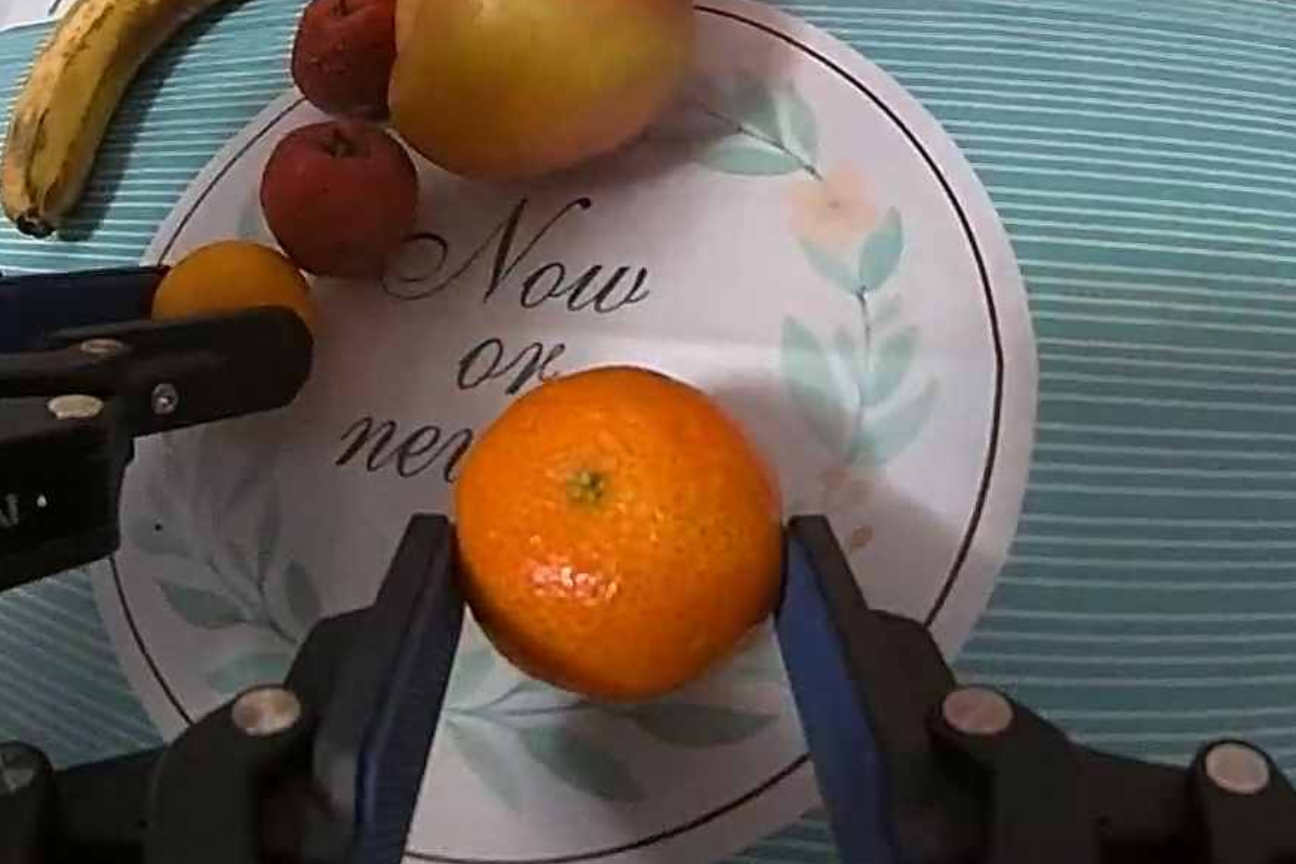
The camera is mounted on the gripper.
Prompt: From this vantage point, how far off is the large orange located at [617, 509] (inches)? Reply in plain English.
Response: Relative to the camera, the large orange located at [617, 509] sits at a depth of 4.1 in.

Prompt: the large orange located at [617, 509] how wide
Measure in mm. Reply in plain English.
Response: The true width of the large orange located at [617, 509] is 41 mm.

